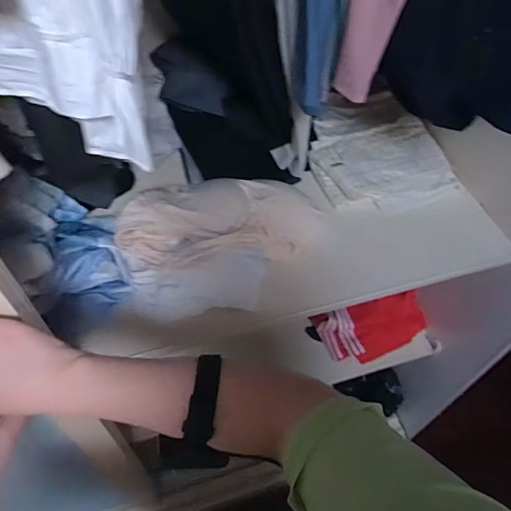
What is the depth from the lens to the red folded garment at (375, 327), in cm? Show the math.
Edge pixels: (318, 340), (423, 312)
True span across the line of sight: about 27.0 cm
Apparent span = sqrt((423 - 318)^2 + (340 - 312)^2) = 109 px
Focal length: about 450 px
Distance from the camera = focal length * true span / apparent span = 450 * 27.0 / 109 = 111.5 cm
